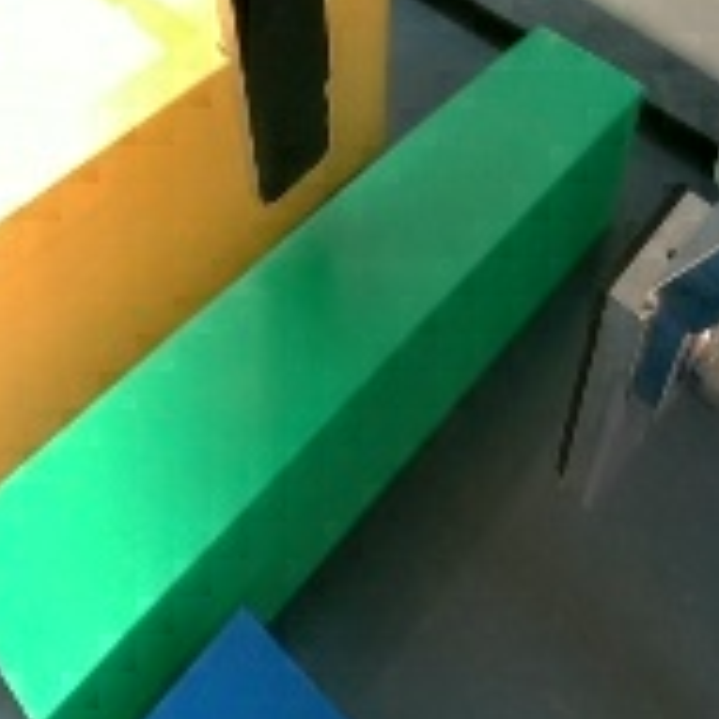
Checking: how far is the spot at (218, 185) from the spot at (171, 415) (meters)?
Roughly 0.065 meters
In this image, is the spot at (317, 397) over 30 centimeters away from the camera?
No
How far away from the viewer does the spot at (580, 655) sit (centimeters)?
Roughly 16.0 centimeters
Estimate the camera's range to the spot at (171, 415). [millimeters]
Roughly 148 millimeters
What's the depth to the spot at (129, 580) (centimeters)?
Roughly 12.8 centimeters
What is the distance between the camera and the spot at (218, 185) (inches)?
Roughly 7.8 inches
